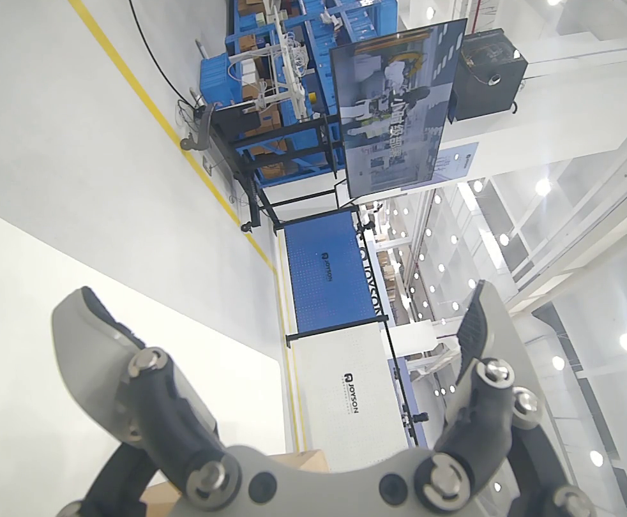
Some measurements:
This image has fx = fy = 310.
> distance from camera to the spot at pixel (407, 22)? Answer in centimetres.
494
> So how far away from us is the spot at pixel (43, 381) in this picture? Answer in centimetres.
24
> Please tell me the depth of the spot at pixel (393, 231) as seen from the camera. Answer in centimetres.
624
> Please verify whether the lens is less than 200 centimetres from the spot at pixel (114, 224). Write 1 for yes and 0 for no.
1
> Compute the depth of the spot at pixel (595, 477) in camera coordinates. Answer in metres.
4.12
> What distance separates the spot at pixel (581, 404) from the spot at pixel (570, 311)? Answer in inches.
61
